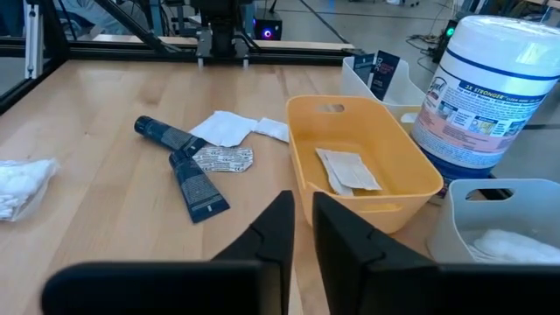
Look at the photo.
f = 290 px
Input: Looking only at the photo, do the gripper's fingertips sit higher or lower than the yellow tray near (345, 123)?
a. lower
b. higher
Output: a
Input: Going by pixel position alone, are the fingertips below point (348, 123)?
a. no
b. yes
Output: b
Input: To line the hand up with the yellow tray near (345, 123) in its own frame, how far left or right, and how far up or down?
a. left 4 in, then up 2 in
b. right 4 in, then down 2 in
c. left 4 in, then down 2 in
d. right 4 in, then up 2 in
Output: b
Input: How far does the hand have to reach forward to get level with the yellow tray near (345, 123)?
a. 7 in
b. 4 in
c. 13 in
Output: c
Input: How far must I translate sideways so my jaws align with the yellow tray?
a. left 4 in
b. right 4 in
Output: b
